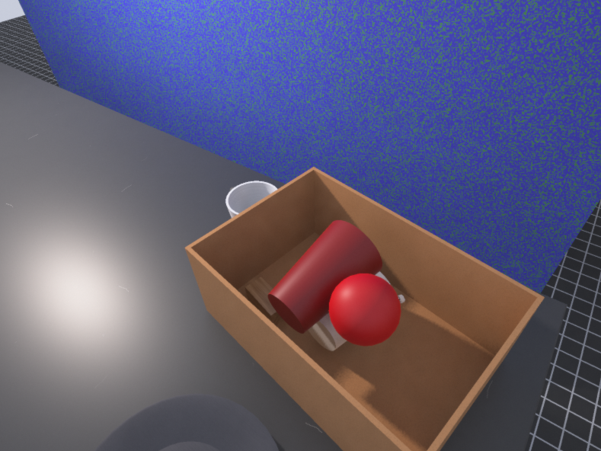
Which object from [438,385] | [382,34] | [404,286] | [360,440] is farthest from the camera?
[382,34]

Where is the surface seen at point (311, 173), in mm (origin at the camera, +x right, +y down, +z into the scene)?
(15, -69, 528)

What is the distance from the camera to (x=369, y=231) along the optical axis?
0.51 metres

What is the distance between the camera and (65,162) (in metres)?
0.77

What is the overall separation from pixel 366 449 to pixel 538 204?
2.056 ft

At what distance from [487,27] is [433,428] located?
59.5 centimetres

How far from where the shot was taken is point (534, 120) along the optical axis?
0.68 meters

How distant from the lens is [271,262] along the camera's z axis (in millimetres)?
564

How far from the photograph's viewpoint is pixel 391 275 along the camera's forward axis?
0.52 metres

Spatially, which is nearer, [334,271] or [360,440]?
[360,440]

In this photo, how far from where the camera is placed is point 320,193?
1.785ft

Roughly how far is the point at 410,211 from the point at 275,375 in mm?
638

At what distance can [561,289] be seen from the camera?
1372 mm

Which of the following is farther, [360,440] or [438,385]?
[438,385]

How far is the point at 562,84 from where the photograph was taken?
627 millimetres

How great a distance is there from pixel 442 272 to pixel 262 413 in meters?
0.25

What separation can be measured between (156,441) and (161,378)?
0.07 metres

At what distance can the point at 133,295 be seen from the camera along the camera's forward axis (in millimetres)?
540

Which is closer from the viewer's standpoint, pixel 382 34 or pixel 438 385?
pixel 438 385

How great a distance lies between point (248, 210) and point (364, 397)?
24.3 cm

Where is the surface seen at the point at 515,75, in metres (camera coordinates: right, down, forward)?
(0.353, -0.247, 0.658)

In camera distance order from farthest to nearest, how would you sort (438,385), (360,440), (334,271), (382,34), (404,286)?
(382,34), (404,286), (438,385), (334,271), (360,440)

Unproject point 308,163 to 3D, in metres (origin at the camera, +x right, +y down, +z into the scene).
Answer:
(0.023, -0.167, 1.081)
